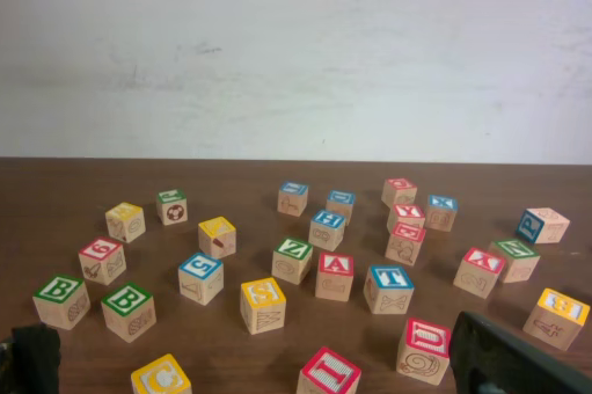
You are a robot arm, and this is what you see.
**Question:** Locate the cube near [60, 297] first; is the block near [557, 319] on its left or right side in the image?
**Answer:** right

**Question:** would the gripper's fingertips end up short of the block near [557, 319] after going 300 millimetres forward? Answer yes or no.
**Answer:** No

